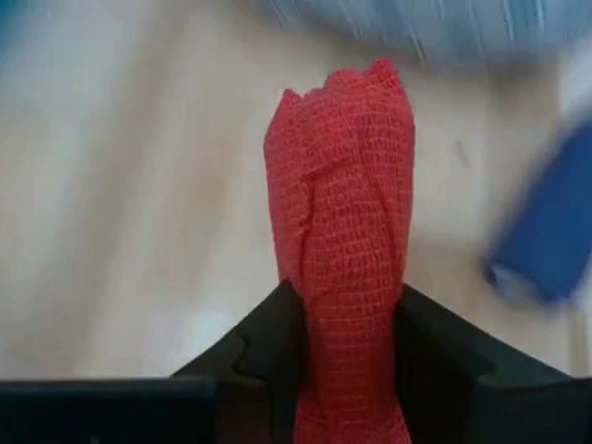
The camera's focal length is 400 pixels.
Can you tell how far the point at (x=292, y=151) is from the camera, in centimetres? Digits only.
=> 9.1
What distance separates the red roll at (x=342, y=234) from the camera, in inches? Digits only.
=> 3.3
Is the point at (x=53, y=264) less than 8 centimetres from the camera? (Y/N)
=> N
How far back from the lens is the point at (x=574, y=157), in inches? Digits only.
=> 7.3
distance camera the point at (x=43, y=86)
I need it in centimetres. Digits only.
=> 24.3
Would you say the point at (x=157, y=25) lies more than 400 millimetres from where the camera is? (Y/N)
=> N
